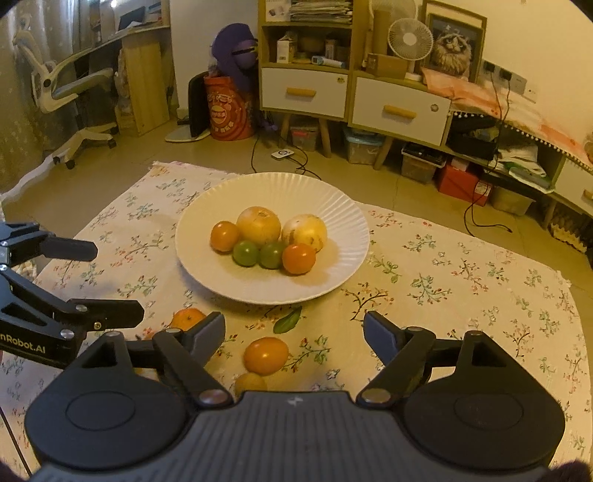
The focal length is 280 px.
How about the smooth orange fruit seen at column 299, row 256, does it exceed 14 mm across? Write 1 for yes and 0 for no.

1

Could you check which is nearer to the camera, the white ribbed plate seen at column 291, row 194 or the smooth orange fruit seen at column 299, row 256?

The smooth orange fruit

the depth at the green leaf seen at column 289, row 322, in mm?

Approx. 258 mm

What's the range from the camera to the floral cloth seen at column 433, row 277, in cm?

Approx. 29.3 cm

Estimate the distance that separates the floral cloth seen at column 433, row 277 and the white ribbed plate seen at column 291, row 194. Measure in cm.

Approx. 20.6 cm

